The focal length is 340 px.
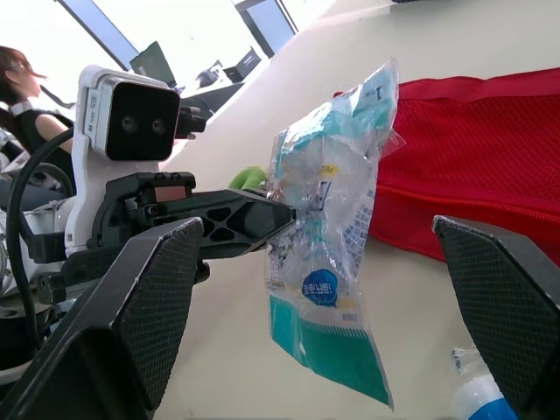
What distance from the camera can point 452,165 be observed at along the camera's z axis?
0.844 ft

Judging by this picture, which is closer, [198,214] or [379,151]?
[379,151]

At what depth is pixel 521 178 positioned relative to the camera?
217mm

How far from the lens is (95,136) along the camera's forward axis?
182 mm

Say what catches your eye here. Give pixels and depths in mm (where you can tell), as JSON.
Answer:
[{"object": "packet", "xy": [337, 237], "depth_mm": 129}, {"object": "seated person", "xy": [22, 79]}]

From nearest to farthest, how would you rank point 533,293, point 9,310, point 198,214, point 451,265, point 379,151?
1. point 533,293
2. point 451,265
3. point 379,151
4. point 198,214
5. point 9,310

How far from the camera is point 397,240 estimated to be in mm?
256

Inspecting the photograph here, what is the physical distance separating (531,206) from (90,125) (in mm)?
253

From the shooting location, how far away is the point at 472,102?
28.4 centimetres

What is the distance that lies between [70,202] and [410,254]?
228 mm

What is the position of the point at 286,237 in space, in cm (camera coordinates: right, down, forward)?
(0.2, 1.3, 15.0)

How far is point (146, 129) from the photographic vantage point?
0.624 feet

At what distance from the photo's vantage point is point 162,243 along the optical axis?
74mm

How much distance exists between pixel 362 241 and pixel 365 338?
3.4 cm

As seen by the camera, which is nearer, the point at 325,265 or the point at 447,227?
the point at 447,227

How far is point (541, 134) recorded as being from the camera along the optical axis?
23.3 centimetres

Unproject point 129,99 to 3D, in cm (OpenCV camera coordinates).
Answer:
(-8.0, -5.7, 17.8)
